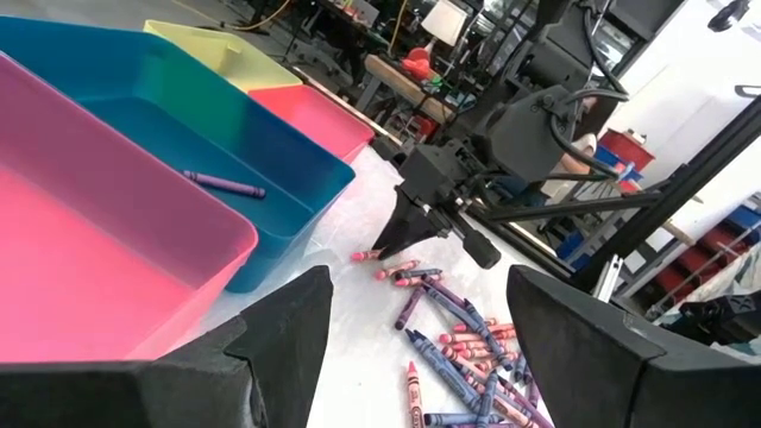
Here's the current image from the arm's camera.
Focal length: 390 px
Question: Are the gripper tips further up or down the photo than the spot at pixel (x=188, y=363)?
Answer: The gripper tips are further up in the photo.

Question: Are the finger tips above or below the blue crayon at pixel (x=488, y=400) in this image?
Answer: In the image, the finger tips are above the blue crayon at pixel (x=488, y=400).

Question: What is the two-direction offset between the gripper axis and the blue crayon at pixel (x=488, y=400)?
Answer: The gripper should go 0.081 metres to the right and 0.209 metres down.

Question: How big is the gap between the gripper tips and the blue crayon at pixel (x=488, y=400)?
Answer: 0.280 metres.

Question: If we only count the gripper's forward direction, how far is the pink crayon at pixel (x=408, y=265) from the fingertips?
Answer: Estimated 0.316 metres.

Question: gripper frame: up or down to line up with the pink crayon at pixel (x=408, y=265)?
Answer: It's down in the gripper's frame.

